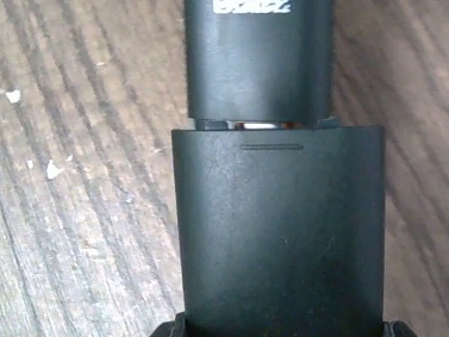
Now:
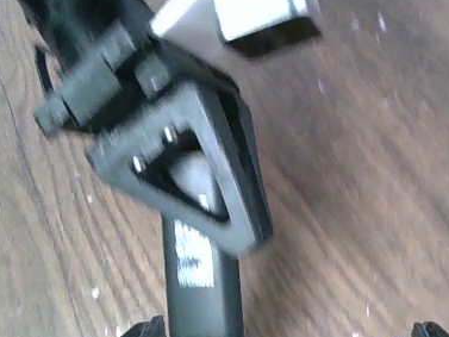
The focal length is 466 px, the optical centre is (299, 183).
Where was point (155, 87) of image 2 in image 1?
out of view
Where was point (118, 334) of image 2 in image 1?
[53, 173]
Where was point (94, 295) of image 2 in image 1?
[12, 99]
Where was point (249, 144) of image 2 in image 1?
out of view
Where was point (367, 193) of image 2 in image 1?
out of view
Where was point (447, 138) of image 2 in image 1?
out of view
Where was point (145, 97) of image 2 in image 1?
out of view
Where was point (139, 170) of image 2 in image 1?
out of view
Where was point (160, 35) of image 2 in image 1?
out of view
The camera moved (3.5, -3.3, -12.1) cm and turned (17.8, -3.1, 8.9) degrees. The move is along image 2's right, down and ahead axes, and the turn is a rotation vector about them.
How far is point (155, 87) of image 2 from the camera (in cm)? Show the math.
Same point in image 1: out of view, so can't triangulate
Estimated depth ~ 19.6 cm
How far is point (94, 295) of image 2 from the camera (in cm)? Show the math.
Same point in image 1: (12, 99)
Lens distortion: small
With the camera's turn undone = (12, 99) rotated by (-17.8, 3.1, -8.9) degrees = (46, 287)
Parallax in x = 46 - 94 = -48 px
Pixels from centre = 46 - 299 = -253 px
Depth = (focal length * move right - pixels from centre * move ahead) / parallax = (466 * 3.5 - (-253) * (-12.1)) / (-48) = (1631 - 3061.3) / (-48) = -1430.3 / (-48) = 29.8 cm
